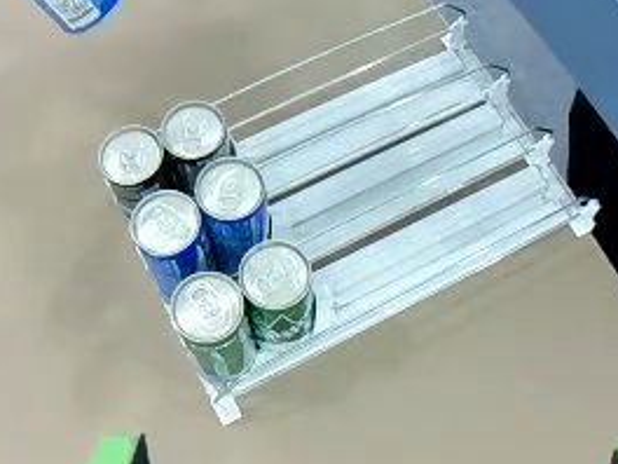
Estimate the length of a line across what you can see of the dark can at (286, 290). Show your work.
Real size ≈ 4.6 cm
Edges: (247, 297), (311, 286)
Size in pixels = √((311 - 247)² + (297 - 286)²) = 65 px
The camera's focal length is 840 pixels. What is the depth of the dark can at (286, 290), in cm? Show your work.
Depth = focal length × real size / size in pixels = 840 × 4.6 / 65 = 59.4 cm
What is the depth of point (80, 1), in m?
0.491
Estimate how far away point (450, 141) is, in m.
0.792
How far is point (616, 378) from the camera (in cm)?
71.3
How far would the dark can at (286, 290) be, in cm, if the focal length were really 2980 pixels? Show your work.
Depth = focal length × real size / size in pixels = 2980 × 4.6 / 65 = 210.9 cm
